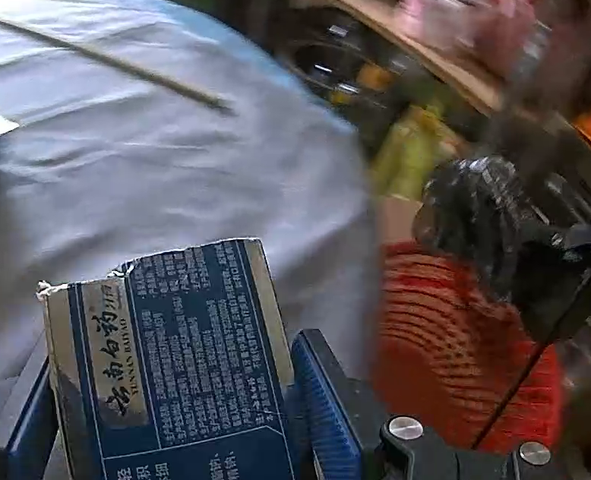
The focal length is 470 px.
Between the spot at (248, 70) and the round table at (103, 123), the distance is 5.8 inches.
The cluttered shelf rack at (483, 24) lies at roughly 25.5 inches from the camera.
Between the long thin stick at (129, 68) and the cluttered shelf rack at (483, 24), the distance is 22.0 inches.
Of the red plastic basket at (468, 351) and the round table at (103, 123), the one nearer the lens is the round table.
